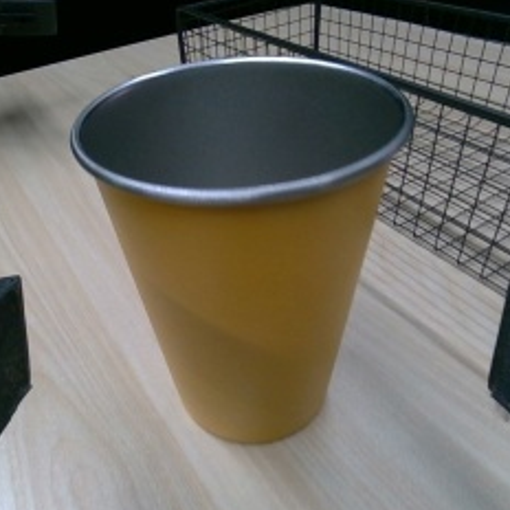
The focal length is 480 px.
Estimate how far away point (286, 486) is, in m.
0.157
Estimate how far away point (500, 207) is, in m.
0.267
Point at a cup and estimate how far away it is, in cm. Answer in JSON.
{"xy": [236, 150], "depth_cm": 16.9}
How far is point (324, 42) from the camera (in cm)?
53.1
